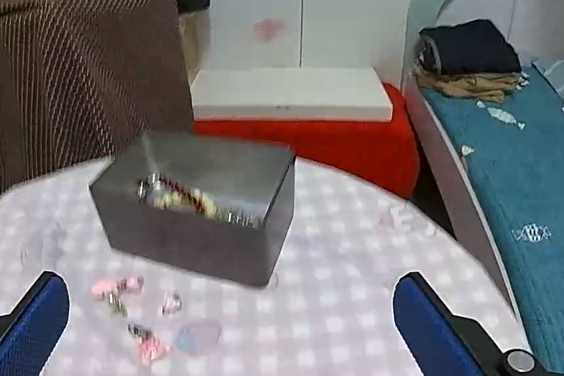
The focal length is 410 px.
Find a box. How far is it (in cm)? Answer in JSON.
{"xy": [194, 218], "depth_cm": 27.2}
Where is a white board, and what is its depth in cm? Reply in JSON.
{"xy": [296, 116], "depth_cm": 117.3}
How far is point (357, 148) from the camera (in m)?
1.162
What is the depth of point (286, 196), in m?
0.307
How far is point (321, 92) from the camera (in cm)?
121.8
